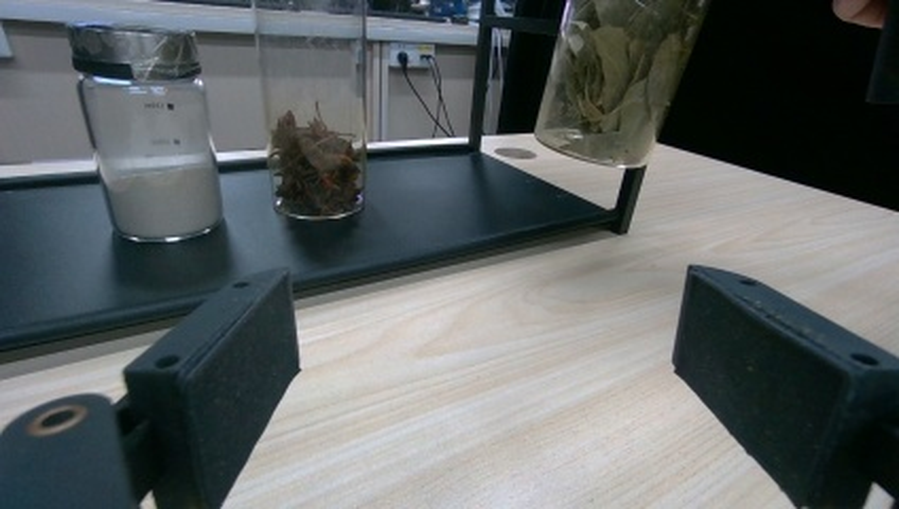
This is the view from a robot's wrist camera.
The white-powder jar located at (149, 132), length end to end, in mm? Roughly is fine.
Answer:
106
What's the camera's distance to the white-powder jar located at (149, 132), in mm? Roughly is fine.
Answer:
228
